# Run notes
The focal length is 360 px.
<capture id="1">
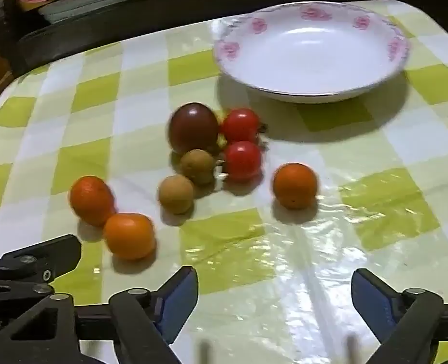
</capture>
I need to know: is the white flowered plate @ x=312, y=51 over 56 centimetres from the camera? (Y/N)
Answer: N.
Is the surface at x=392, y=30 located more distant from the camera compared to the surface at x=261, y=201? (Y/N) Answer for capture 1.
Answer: Y.
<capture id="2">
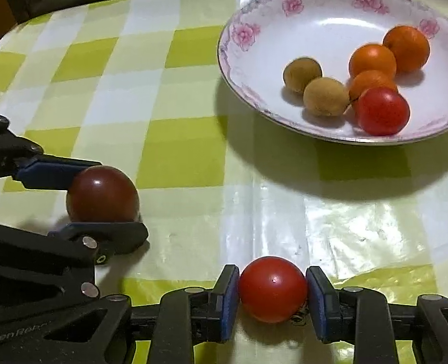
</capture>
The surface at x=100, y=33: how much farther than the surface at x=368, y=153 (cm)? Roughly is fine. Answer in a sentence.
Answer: The extra depth of the surface at x=100, y=33 over the surface at x=368, y=153 is 12 centimetres.
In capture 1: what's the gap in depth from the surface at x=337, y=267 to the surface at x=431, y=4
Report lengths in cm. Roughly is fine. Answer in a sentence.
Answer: From the camera, the surface at x=431, y=4 is more distant than the surface at x=337, y=267 by 20 centimetres.
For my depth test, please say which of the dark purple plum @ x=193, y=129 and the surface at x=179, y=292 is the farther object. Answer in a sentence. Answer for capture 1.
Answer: Looking at the dark purple plum @ x=193, y=129 and the surface at x=179, y=292, the one further back is the dark purple plum @ x=193, y=129.
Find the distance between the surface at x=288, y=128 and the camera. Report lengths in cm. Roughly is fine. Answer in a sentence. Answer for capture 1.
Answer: From the lens, the surface at x=288, y=128 is about 28 centimetres away.
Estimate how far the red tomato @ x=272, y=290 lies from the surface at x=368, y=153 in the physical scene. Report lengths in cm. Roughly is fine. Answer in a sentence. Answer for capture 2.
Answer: The distance of the surface at x=368, y=153 from the red tomato @ x=272, y=290 is about 11 centimetres.
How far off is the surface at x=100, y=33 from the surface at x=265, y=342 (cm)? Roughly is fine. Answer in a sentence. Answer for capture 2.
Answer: Taking depth into account, the surface at x=265, y=342 and the surface at x=100, y=33 are 31 centimetres apart.
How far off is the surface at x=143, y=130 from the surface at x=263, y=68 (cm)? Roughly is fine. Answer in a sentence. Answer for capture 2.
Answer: The actual distance between the surface at x=263, y=68 and the surface at x=143, y=130 is close to 9 centimetres.
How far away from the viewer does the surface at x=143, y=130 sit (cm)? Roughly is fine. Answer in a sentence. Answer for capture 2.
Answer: Seen from the camera, the surface at x=143, y=130 lies at a depth of 24 centimetres.
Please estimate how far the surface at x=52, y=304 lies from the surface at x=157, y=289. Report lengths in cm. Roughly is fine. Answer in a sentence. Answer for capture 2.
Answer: The distance separating the surface at x=52, y=304 and the surface at x=157, y=289 is roughly 8 centimetres.
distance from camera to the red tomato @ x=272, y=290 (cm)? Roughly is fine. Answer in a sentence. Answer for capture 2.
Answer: From the lens, the red tomato @ x=272, y=290 is about 13 centimetres away.
